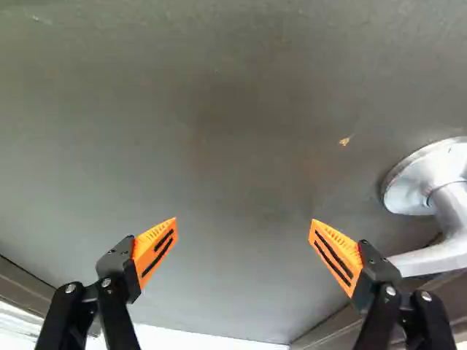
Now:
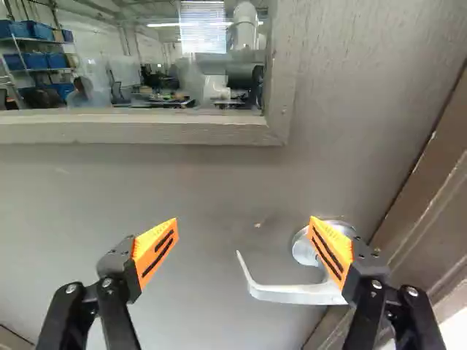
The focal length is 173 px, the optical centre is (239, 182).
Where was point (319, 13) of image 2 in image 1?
out of view
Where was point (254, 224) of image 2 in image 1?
[336, 141]
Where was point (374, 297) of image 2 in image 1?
on the gripper
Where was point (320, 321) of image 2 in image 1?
hidden
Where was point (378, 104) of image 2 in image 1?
out of view
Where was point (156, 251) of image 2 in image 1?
on the gripper
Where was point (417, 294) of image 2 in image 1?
on the gripper
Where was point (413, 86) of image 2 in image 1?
out of view
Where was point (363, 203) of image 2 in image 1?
out of view
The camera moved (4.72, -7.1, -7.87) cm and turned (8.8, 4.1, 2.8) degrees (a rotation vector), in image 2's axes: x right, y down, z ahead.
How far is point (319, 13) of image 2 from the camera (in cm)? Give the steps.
Match in image 1: out of view, so can't triangulate
Estimated depth ≈ 12.2 cm
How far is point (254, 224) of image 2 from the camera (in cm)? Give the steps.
Match in image 1: (336, 141)
Lens distortion: small
Corrected for the turn = (336, 141) rotated by (-8.8, -4.1, -2.8) degrees = (317, 165)
Shift in x = 317 - 254 = 63 px
Pixels from centre = 317 - 239 = 78 px
Depth = (focal length · move right - pixels from centre · move ahead) / shift = (173 · 4.72 - 78 · (-7.87)) / 63 = (816.56 - (-613.86)) / 63 = 1430.42 / 63 = 22.7 cm
